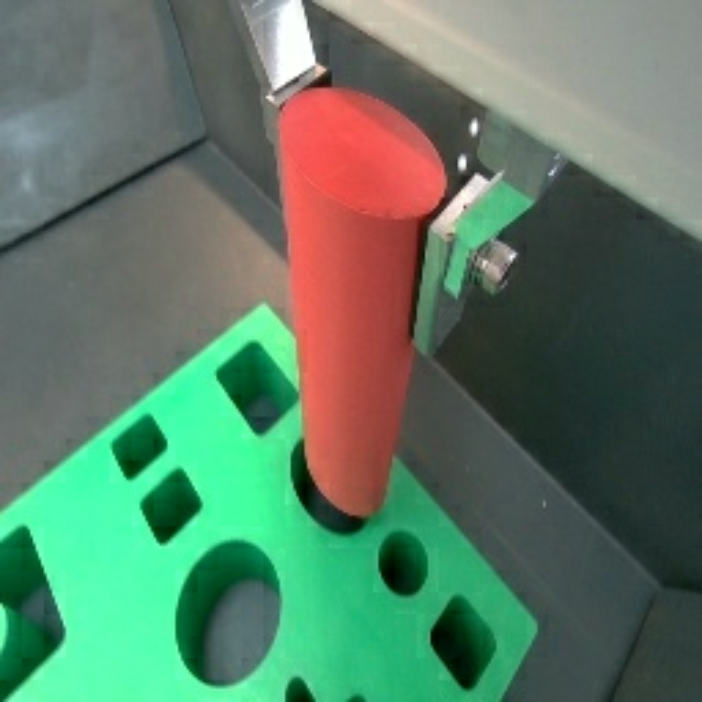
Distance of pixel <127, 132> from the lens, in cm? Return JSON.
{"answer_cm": 47.4}
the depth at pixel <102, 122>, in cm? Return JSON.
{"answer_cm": 46.2}
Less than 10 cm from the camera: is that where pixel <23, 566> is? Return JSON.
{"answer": false}
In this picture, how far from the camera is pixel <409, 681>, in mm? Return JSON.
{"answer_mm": 203}
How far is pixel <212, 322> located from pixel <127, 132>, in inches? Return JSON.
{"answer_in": 9.0}
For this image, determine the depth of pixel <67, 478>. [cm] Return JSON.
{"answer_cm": 24.9}
